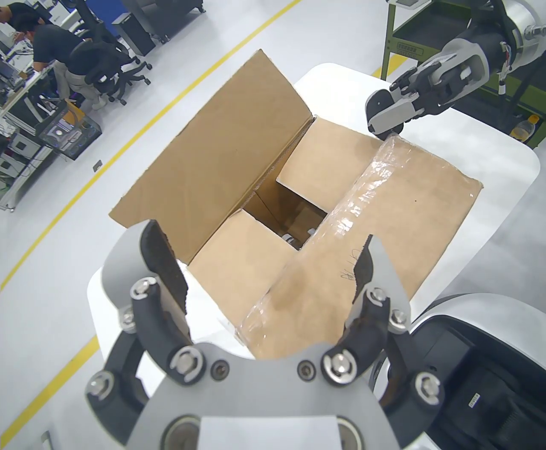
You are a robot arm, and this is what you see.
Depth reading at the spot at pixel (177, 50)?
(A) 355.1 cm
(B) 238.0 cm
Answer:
(B) 238.0 cm
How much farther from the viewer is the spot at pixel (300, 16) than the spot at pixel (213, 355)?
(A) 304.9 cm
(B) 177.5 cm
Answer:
(B) 177.5 cm
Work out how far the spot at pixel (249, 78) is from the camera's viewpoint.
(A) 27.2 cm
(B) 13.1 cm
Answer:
(A) 27.2 cm
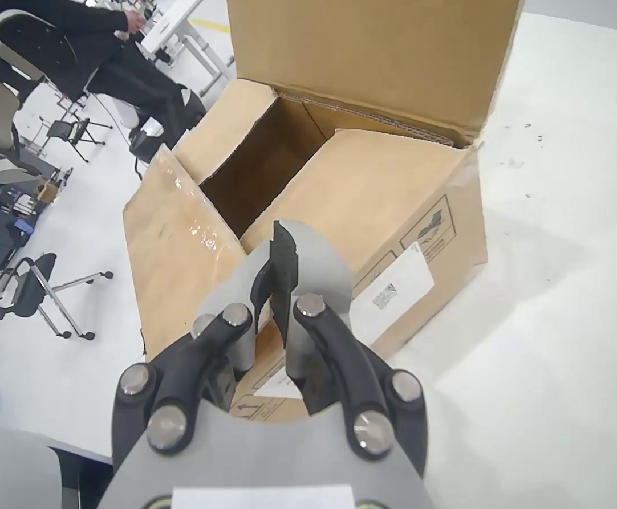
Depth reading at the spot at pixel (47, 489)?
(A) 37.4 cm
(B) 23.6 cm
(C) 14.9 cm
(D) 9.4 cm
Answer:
(A) 37.4 cm
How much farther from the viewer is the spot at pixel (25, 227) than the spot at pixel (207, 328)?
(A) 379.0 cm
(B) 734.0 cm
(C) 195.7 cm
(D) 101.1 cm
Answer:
(A) 379.0 cm
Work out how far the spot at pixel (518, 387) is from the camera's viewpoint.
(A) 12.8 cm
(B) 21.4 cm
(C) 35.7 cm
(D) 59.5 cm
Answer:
(B) 21.4 cm
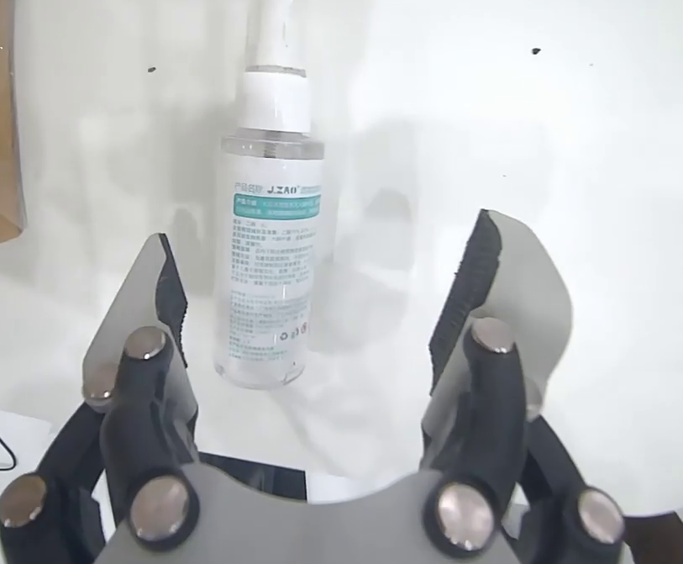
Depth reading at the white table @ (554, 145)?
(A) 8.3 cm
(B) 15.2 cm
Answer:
(B) 15.2 cm
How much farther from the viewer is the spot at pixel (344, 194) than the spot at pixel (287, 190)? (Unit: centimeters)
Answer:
2.2 cm
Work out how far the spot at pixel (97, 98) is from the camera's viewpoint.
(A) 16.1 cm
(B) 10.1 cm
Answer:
(A) 16.1 cm
